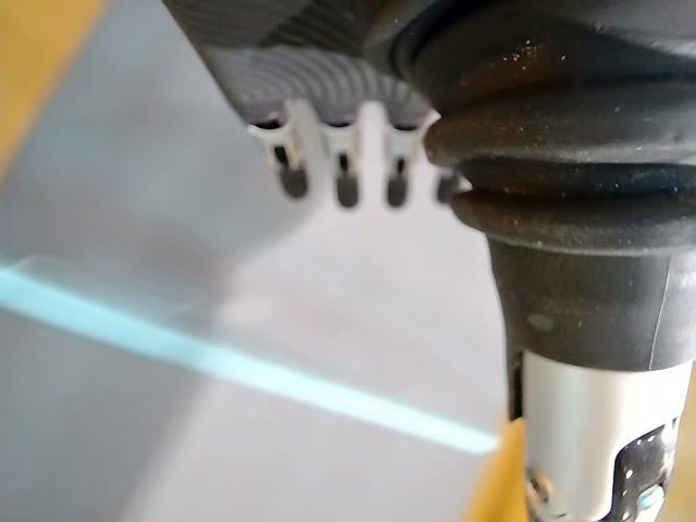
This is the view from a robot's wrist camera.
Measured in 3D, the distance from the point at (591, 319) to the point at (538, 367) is 21 mm.
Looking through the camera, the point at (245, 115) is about 110 mm away.
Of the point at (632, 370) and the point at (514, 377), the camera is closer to the point at (632, 370).
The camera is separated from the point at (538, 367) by 81 mm.
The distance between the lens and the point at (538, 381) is 84 mm.
